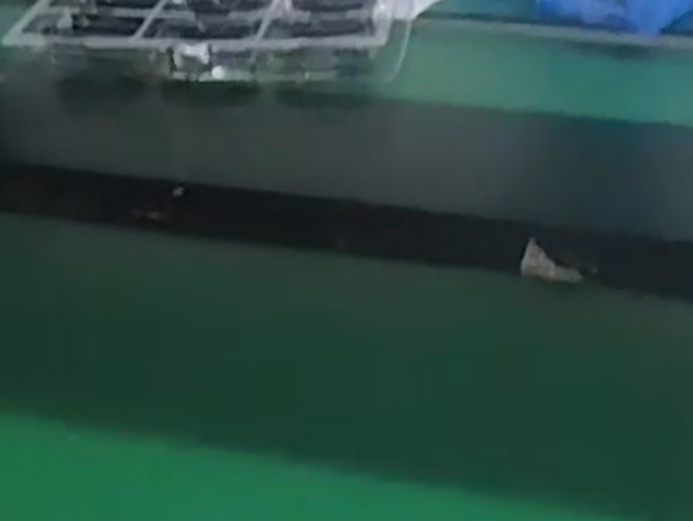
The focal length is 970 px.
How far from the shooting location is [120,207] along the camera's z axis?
586 millimetres

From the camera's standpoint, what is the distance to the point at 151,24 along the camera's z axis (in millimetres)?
775

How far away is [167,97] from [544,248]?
0.363 m

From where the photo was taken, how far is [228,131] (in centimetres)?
78.1

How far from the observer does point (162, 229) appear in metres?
0.580

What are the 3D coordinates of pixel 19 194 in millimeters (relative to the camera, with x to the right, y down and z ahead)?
(-198, -39, 603)

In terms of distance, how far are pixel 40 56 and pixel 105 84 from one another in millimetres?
52

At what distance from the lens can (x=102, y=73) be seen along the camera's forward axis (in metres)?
0.755

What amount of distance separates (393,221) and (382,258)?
0.074 ft

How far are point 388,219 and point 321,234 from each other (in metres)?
0.040

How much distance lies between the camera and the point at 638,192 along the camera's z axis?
0.809 meters

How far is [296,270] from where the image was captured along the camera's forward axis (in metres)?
0.568

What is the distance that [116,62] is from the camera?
747 mm

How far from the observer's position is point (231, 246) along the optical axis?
57.5 cm

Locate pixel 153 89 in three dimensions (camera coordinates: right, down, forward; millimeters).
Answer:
(-149, -131, 766)

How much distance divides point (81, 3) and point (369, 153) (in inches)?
10.71

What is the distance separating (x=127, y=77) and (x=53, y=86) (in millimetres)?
65

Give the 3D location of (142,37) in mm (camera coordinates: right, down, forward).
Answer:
(-155, -169, 757)
